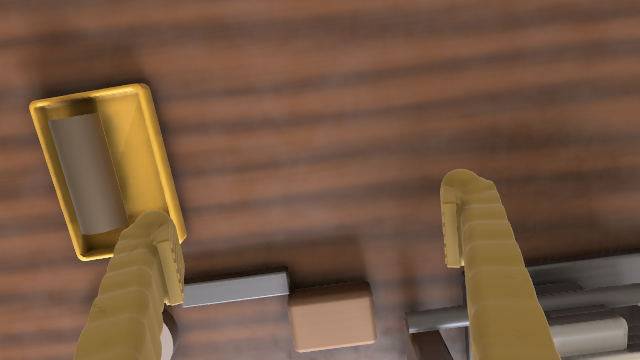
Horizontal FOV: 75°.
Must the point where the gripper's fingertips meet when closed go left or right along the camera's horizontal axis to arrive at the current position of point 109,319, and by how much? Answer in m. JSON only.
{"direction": "left", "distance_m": 0.060}

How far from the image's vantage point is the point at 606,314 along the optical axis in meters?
0.420

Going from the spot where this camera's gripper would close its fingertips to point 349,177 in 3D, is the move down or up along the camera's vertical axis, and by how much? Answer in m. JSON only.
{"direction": "up", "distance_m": 0.027}

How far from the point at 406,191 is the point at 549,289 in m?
0.195

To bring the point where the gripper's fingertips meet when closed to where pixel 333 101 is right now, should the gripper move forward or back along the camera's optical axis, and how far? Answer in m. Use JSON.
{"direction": "forward", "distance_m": 0.227}

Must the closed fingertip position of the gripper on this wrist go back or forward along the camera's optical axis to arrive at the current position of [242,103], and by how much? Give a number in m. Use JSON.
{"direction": "forward", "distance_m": 0.227}

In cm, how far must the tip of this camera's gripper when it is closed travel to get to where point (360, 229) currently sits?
27.0

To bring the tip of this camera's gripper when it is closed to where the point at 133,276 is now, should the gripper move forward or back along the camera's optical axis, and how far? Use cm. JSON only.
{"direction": "back", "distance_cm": 7.3}

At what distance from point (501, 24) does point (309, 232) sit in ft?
1.010

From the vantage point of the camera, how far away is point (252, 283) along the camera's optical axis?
490 mm

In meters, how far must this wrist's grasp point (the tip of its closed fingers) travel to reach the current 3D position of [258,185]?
0.257

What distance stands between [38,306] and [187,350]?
18.7cm

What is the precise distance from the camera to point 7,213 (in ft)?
1.590

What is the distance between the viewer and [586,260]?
491 millimetres

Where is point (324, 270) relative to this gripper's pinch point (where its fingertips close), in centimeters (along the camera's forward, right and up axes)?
(27.4, 1.1, -8.4)

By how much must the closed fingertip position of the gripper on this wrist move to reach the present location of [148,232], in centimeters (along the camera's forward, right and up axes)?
(-2.6, -7.9, -0.1)

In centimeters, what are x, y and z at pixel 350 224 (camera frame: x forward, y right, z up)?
(49.3, 3.6, -5.2)

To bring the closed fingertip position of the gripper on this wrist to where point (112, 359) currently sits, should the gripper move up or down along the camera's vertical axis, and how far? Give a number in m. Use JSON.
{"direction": "down", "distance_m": 0.022}

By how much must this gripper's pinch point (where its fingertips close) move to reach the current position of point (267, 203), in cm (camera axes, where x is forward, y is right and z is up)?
(25.4, -5.5, -0.3)

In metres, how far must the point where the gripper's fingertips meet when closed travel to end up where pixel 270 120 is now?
0.253
